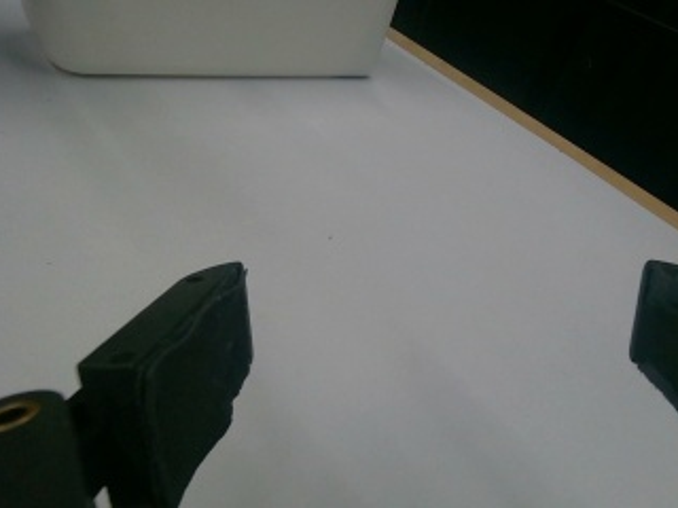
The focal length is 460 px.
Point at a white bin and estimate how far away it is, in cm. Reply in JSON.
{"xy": [153, 37], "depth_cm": 31.0}
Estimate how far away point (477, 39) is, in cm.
152.7
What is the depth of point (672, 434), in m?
0.221
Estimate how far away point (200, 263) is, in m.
0.214
